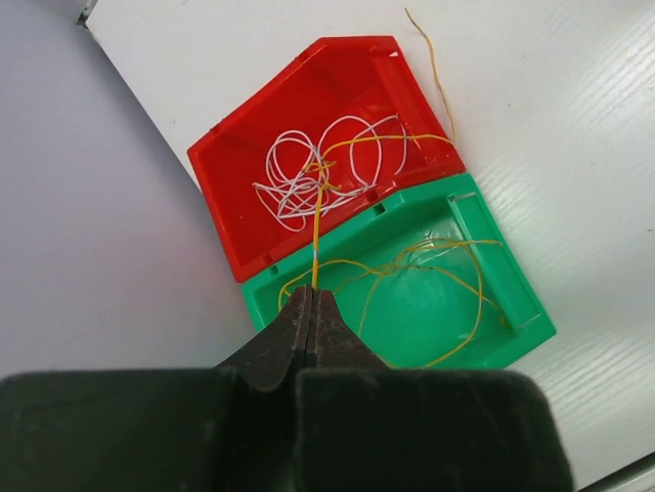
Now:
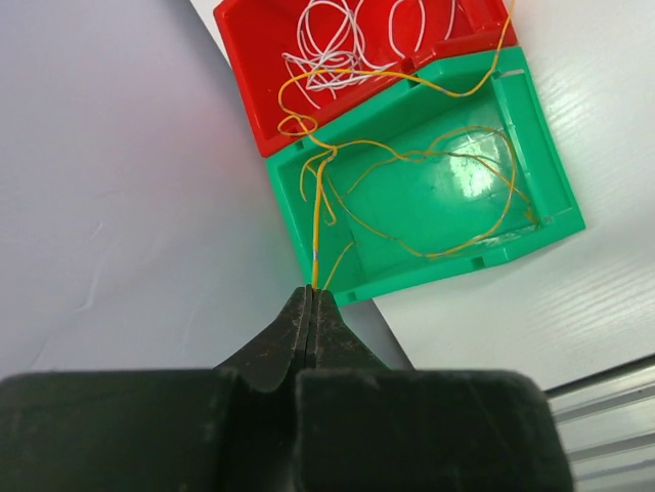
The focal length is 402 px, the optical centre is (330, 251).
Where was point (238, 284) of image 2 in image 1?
hidden
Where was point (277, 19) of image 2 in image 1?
[248, 155]
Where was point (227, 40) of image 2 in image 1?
[201, 176]
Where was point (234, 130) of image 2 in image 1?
[207, 253]
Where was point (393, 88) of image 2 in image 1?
[361, 215]
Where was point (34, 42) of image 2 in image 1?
[13, 189]
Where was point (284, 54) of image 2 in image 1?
[254, 184]
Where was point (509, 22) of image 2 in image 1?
[455, 152]
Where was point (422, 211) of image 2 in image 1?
[398, 323]
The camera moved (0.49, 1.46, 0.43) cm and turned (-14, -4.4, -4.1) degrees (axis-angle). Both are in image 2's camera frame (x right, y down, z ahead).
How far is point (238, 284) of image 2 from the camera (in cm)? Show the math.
Match in image 1: hidden, so can't triangulate
Depth ≈ 28.5 cm
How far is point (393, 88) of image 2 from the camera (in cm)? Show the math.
Match in image 1: (361, 215)
Lens distortion: small
With the camera's turn undone = (361, 215) rotated by (14, 4.4, 4.1) degrees = (401, 115)
Parallax in y = 115 - 88 = 27 px
Pixels from centre = 115 - 251 = -136 px
Depth = (focal length * move down - pixels from centre * move ahead) / parallax = (402 * 1.46 - (-136) * 0.43) / 27 = (586.92 - (-58.48)) / 27 = 645.4 / 27 = 23.9 cm
